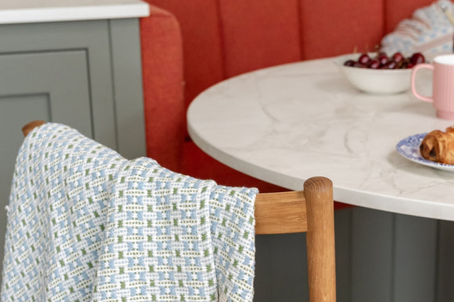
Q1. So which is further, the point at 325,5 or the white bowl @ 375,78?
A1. The point at 325,5.

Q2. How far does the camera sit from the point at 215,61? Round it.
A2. 3.2 metres.

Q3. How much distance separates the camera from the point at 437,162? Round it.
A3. 2.0 metres.

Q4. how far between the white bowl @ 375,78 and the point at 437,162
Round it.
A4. 0.5 metres.

